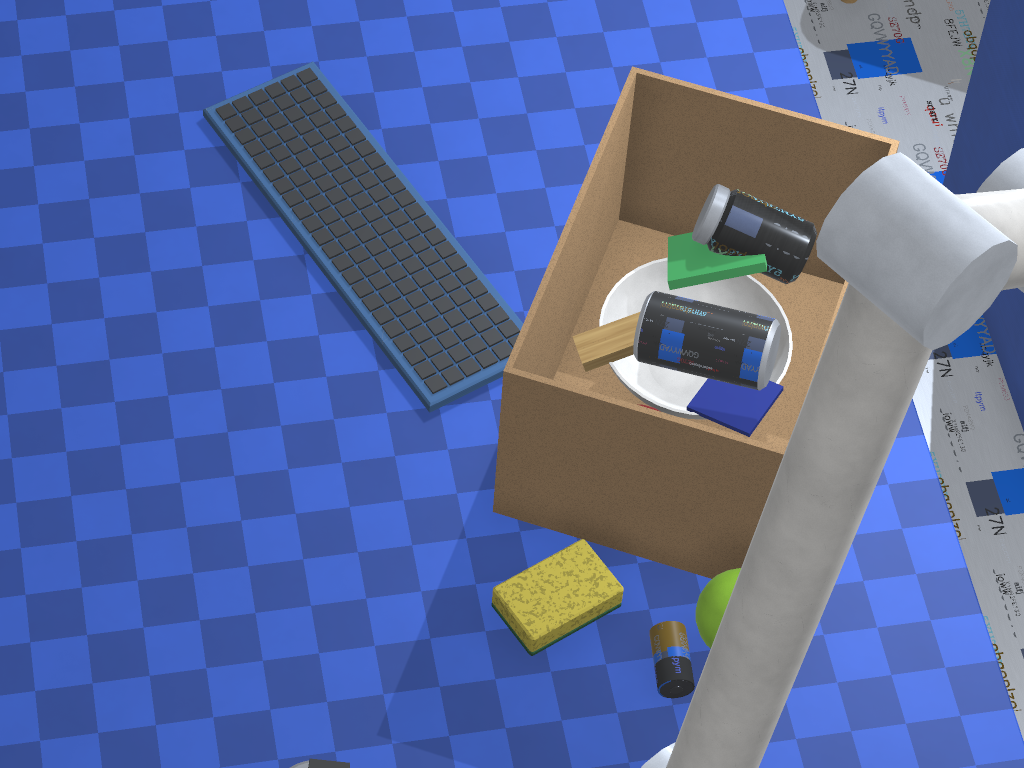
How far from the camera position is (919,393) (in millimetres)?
3597

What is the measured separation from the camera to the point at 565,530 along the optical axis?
2.662m

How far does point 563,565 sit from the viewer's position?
261.1cm

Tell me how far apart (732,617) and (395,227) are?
0.817 meters

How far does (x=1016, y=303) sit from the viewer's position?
11.611ft

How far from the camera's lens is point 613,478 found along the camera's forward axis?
257.2 centimetres

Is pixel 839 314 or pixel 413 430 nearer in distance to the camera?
pixel 839 314

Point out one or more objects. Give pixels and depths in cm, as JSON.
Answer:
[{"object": "battery", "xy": [671, 659], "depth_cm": 255.5}, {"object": "block", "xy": [607, 342], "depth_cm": 266.3}]

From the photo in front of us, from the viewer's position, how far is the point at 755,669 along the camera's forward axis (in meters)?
2.168

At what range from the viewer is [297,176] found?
2883 mm

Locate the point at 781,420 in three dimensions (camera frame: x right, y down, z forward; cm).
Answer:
(25.7, 3.5, 275.2)

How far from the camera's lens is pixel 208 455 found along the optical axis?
270.0cm

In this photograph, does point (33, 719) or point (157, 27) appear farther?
point (157, 27)

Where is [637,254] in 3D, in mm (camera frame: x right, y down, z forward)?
(124, -128, 2863)

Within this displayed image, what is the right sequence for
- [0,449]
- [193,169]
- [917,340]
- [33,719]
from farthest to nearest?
[193,169]
[0,449]
[33,719]
[917,340]

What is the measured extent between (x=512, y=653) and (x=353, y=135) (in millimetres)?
614

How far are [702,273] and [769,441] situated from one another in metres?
0.175

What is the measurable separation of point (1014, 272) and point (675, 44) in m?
1.123
